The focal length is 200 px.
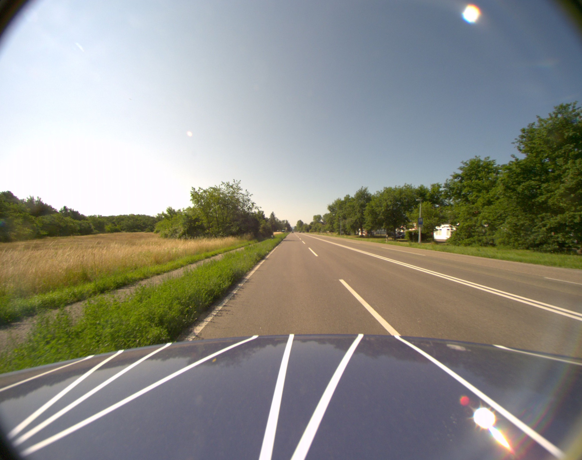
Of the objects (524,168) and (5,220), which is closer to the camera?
(524,168)

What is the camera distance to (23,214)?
52646mm

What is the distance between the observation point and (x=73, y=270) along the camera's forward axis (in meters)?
6.58

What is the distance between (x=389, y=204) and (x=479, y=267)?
28958mm

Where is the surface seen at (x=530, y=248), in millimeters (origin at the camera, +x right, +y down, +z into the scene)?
(20986, 1423, 17954)

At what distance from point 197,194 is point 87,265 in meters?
29.5

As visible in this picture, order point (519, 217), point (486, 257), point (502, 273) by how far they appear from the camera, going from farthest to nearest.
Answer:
point (519, 217) > point (486, 257) > point (502, 273)

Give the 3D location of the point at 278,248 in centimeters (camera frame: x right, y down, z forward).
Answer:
(-126, 153, 1860)

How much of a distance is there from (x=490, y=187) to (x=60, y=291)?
34.5 m

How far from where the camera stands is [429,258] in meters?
11.9

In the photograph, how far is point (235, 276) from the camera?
6217 millimetres

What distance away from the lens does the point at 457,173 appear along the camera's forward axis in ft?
95.7

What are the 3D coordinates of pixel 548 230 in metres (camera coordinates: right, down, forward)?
(19.44, -0.13, 15.48)

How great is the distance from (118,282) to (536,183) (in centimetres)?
2529

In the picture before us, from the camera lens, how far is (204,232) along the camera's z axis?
37409 millimetres

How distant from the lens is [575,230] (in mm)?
14447

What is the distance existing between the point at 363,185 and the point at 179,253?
56.4 m

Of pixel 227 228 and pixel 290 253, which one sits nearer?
pixel 290 253

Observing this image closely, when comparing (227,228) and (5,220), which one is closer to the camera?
(227,228)

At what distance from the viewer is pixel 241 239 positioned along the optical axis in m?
28.9

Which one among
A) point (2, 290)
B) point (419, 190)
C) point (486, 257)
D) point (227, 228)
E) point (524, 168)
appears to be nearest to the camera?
point (2, 290)

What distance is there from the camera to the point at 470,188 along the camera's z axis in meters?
24.5

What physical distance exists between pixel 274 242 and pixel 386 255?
11.6 m
